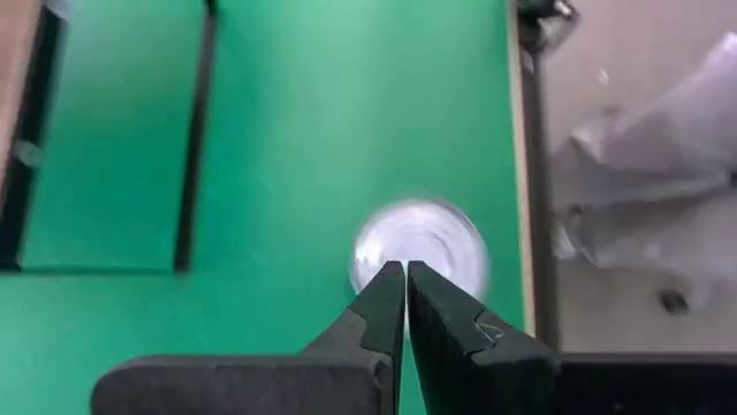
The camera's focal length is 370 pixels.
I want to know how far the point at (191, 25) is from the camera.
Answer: 0.269 m
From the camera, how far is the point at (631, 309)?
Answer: 1.055 m
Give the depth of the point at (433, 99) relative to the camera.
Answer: 0.281 m
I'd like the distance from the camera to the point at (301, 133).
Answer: 0.266 m
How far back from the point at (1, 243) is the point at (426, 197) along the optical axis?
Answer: 0.160 m
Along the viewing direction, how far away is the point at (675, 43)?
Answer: 1.275 m
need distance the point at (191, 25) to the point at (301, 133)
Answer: 0.113 m
